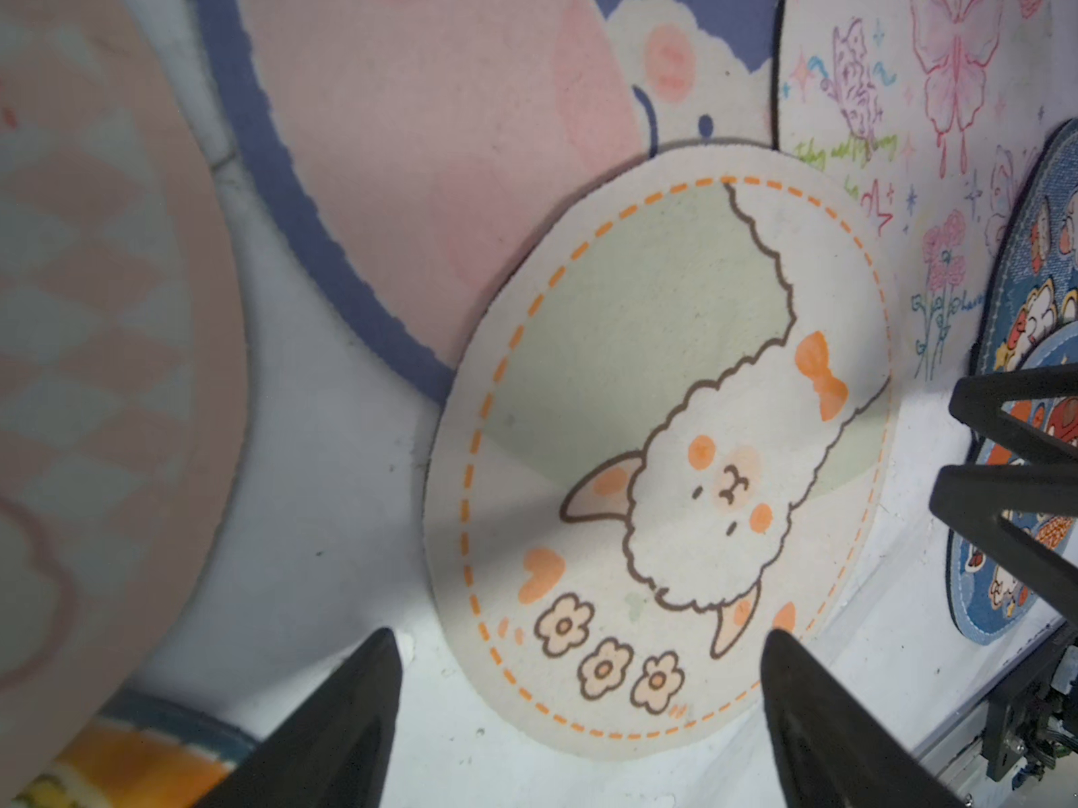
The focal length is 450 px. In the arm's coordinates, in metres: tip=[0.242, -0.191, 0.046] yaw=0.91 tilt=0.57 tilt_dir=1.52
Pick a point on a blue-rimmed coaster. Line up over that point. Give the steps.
Blue-rimmed coaster: pixel (406, 175)
Going straight down, the gripper lands at: (542, 587)
Offset right in the picture ≈ -0.028 m
Offset up in the picture ≈ 0.092 m
Picture right, in the arm's axes = (cos(yaw), sin(yaw)) = (cos(0.91), sin(0.91)) = (0.614, 0.790)
Picture up, in the arm's axes = (-sin(yaw), cos(yaw)) = (-0.790, 0.614)
Move = offset right * picture right + offset up * picture up = -0.028 * (0.614, 0.790) + 0.092 * (-0.790, 0.614) = (-0.090, 0.034) m
New position = tip + move = (0.242, -0.191) + (-0.090, 0.034) = (0.152, -0.157) m
Length of the move = sqrt((-0.090)^2 + 0.034^2) = 0.096 m
Lined up already (within 0.02 m)? 0.096 >= 0.02, so no
